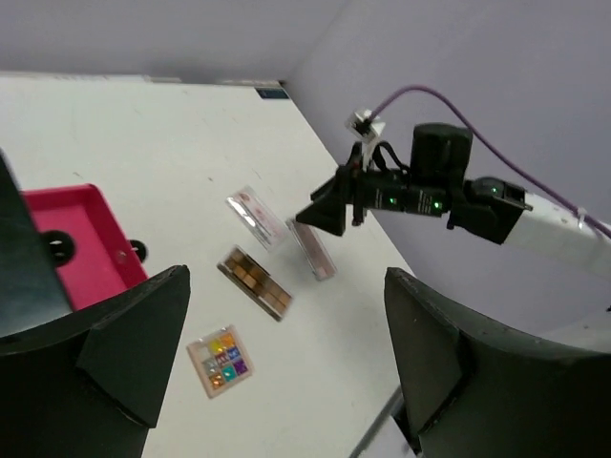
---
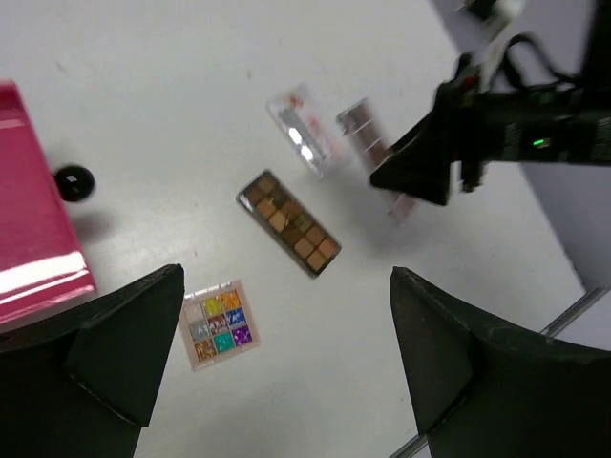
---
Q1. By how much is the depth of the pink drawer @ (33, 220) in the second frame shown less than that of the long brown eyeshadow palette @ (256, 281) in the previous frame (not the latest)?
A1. 304 mm

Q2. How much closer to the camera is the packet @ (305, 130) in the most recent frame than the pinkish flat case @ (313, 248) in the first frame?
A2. 234 mm

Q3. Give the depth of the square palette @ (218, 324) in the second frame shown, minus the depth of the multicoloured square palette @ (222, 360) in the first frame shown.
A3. -110 mm

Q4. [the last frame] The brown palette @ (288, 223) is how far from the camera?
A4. about 434 mm

